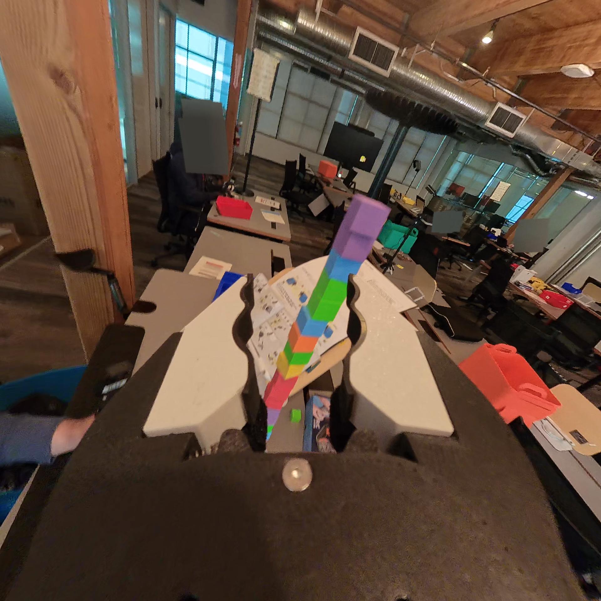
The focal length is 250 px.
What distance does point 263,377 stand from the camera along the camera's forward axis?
0.62 metres

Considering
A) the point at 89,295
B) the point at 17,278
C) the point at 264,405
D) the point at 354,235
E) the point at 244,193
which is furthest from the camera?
the point at 244,193

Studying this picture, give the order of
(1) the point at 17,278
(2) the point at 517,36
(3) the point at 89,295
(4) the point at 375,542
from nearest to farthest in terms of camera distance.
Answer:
(4) the point at 375,542 < (3) the point at 89,295 < (1) the point at 17,278 < (2) the point at 517,36

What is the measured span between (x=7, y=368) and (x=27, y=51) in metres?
1.81

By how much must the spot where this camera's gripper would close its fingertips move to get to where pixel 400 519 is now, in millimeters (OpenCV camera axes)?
(17, 53, -109)

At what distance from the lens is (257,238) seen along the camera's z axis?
2.31 metres

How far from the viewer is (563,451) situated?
153.2cm

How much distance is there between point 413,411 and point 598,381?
3586 mm

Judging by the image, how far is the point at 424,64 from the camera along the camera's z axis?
14.289 ft

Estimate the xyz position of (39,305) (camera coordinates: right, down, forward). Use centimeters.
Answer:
(-201.7, 3.8, 195.2)

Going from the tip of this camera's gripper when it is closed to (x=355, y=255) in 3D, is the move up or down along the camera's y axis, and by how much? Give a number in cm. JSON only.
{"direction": "up", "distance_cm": 2.6}

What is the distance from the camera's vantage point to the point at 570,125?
406.3 centimetres

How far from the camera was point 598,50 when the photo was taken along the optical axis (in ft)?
8.55

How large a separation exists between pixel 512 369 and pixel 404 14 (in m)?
5.38

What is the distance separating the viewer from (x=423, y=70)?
13.143 feet

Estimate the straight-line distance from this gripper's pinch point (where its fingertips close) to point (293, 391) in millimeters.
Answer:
483

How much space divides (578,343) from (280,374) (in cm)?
417.2

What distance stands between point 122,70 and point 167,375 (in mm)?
4959

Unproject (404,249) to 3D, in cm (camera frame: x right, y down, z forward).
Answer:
(145.6, -71.8, 351.8)

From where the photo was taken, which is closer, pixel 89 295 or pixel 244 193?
pixel 89 295

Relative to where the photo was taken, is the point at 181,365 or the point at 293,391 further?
the point at 293,391

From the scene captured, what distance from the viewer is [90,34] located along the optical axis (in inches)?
24.26

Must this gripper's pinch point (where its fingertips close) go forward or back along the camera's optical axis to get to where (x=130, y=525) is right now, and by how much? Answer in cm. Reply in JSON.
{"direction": "back", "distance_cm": 11.0}

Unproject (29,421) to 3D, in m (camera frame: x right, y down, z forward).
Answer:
(-0.519, 0.233, 0.484)

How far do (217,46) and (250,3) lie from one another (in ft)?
5.38

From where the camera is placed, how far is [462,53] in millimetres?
4284

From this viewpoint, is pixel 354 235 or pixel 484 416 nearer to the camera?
pixel 484 416
